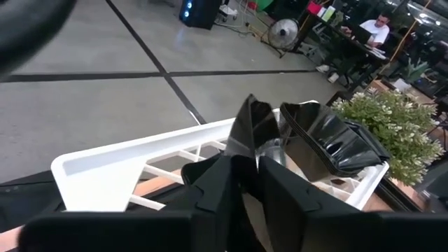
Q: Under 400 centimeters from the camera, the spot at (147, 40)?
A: Yes.
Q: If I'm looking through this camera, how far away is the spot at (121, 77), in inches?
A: Around 68.3 inches.
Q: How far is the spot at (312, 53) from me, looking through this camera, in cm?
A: Around 422.7 centimeters.
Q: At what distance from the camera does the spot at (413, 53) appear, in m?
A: Around 3.196 meters.
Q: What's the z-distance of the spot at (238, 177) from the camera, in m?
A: Around 0.101 meters.
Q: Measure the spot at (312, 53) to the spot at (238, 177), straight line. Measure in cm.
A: Around 466.2 centimeters.
